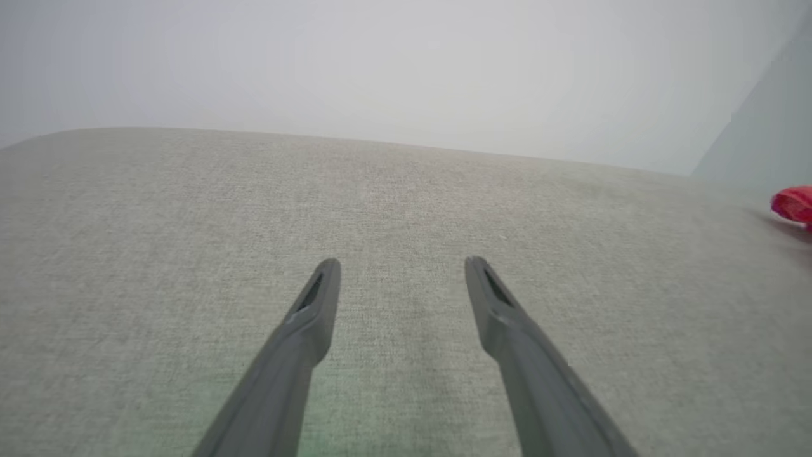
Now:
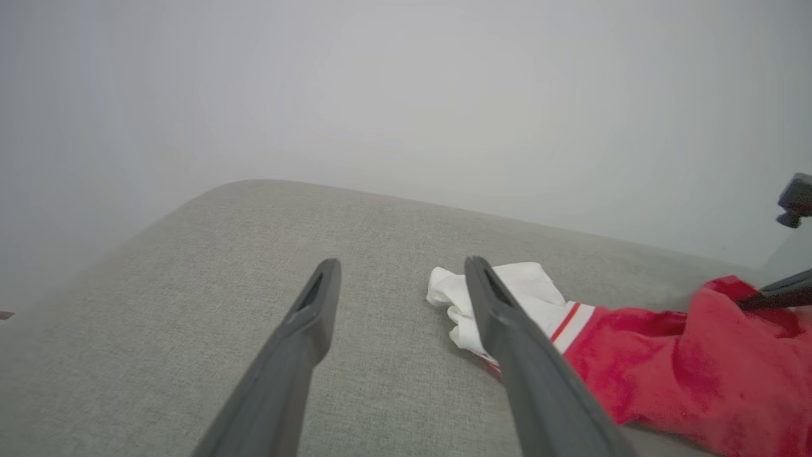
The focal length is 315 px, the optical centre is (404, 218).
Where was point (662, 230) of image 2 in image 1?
[598, 147]
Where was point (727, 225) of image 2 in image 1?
[660, 134]
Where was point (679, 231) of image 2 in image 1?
[615, 147]
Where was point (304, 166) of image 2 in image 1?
[145, 108]
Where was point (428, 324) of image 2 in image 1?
hidden
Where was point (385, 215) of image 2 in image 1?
[253, 159]
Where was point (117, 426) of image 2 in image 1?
out of view
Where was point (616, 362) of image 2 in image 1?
moved
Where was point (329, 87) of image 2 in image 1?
out of view
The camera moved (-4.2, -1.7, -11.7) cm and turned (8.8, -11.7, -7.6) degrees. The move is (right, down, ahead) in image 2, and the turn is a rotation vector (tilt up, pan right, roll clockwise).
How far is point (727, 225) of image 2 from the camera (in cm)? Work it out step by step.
In image 1: (660, 134)
Lens distortion: too large to triangulate
Depth by eye: about 57.7 cm
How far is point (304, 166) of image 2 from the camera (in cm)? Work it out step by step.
In image 1: (145, 108)
Lens distortion: too large to triangulate
Depth by eye: about 60.1 cm
